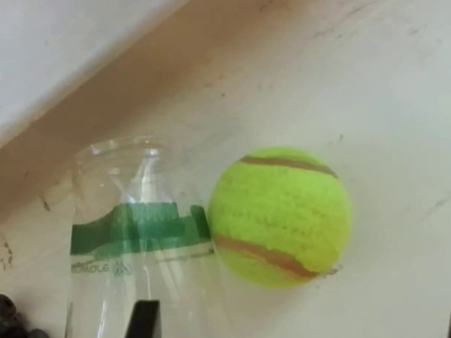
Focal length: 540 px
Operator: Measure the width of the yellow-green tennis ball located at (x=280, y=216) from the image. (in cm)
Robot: 5.8 cm
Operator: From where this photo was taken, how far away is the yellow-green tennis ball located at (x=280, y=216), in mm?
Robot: 210 mm
